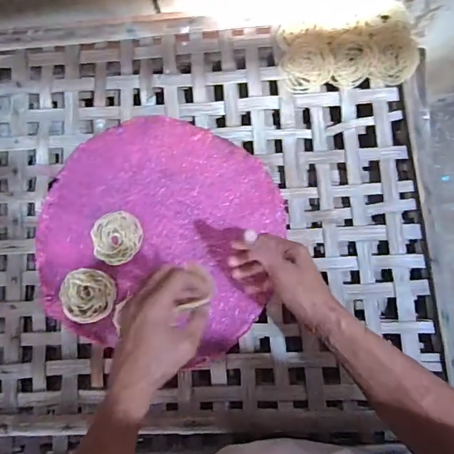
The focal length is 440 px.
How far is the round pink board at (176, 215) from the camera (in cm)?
63.7
